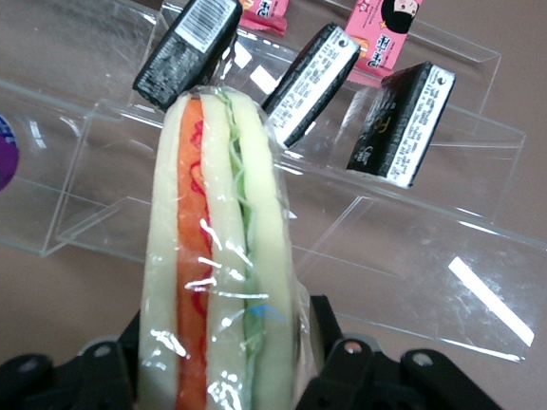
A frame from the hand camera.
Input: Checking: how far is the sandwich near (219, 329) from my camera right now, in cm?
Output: Approx. 11.9 cm.
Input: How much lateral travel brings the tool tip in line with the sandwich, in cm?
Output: Left by 0.4 cm.
